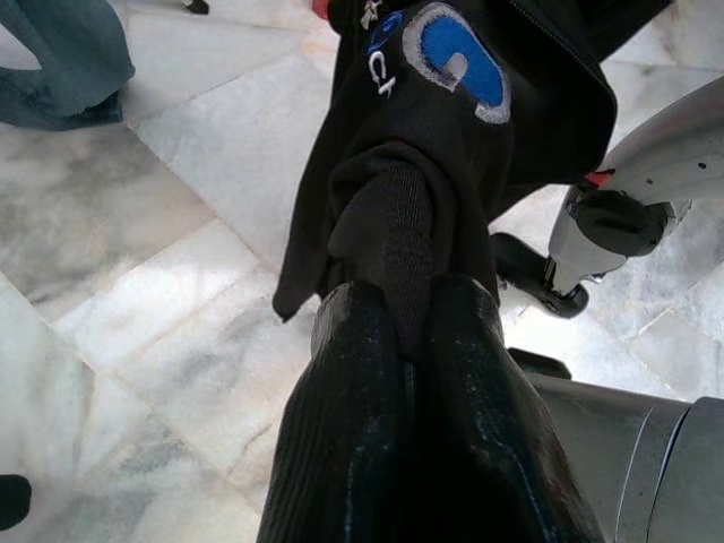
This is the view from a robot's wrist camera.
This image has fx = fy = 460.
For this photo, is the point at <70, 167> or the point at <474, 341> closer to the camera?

The point at <474, 341>.

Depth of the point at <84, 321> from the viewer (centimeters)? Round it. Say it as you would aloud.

Sixty-seven centimetres.

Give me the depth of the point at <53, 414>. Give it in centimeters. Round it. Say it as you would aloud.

Sixty-three centimetres.

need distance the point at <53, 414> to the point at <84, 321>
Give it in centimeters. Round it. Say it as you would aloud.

Thirteen centimetres.

